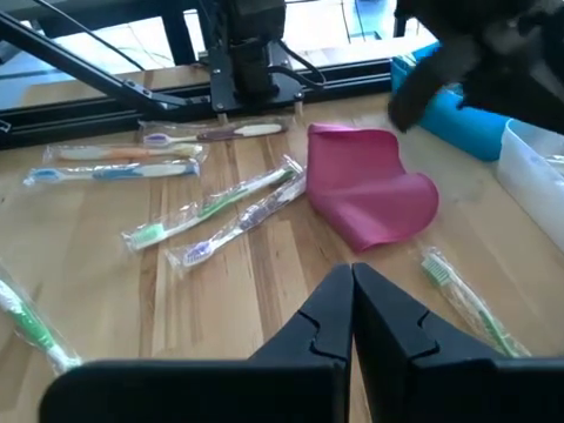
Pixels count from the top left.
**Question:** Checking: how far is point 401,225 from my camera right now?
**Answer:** roughly 355 millimetres

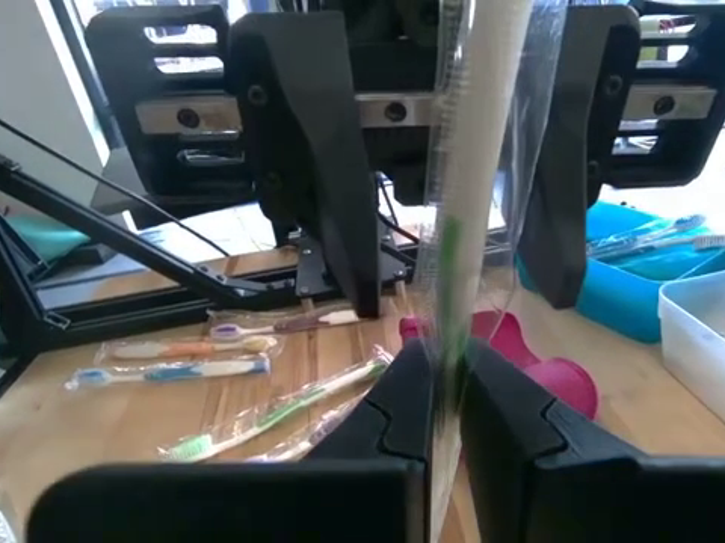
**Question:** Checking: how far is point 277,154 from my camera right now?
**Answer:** roughly 139 millimetres

